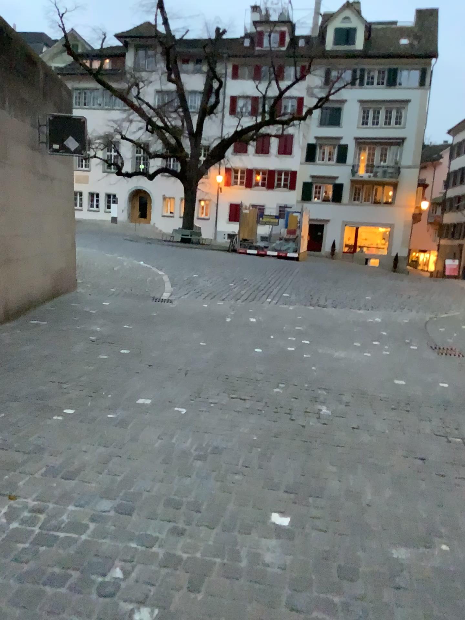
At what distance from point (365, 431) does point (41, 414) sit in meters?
2.30

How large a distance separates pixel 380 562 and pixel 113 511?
1.21 metres

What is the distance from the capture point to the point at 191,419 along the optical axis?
12.0ft

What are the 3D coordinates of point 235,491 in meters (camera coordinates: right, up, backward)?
(0.02, -0.98, -2.67)

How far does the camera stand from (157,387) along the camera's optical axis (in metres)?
4.25

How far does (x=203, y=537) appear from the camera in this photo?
2246mm

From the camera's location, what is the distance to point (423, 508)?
272 centimetres

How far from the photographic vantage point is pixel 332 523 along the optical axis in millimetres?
2475

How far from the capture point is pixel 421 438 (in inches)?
148

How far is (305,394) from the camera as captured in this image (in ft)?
14.8

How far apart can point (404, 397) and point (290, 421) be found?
1.46 m

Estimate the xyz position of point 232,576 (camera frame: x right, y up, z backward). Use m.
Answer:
(0.00, -1.08, -2.02)

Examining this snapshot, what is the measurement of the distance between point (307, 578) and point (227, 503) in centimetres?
60

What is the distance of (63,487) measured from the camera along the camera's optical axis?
2.52 m

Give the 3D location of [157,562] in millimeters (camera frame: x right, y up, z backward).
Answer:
(-297, -1038, -2051)

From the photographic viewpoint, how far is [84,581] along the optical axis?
6.20ft

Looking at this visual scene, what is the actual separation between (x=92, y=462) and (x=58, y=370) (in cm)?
179
